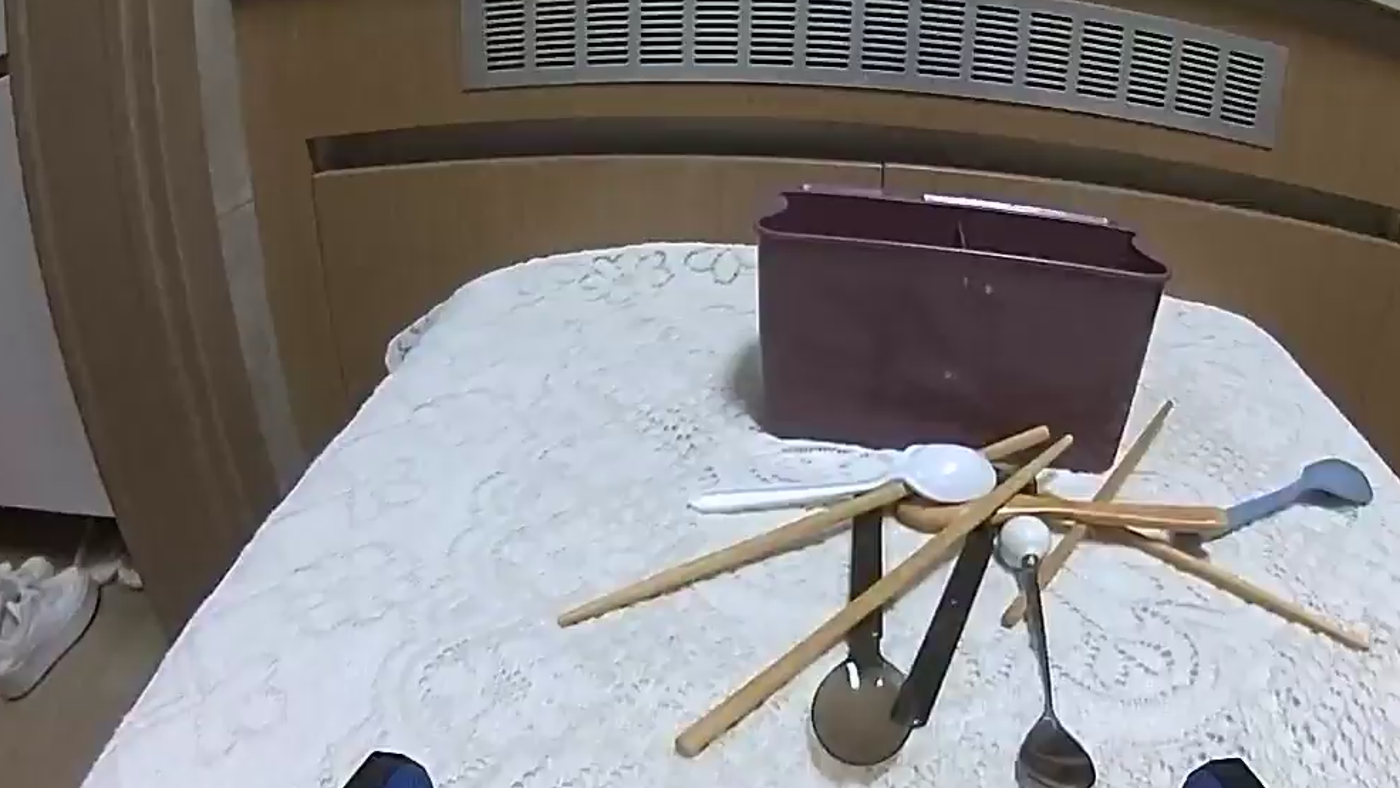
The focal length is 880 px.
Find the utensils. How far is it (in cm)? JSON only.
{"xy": [950, 626], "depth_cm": 31.4}
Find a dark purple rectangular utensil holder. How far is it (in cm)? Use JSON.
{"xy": [957, 336], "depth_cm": 38.2}
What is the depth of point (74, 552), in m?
1.035
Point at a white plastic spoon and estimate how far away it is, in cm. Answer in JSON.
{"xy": [943, 474], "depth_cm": 36.8}
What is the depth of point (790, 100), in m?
0.551
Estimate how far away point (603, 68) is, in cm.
53.8
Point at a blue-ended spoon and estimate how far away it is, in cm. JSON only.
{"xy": [1319, 488], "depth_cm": 39.1}
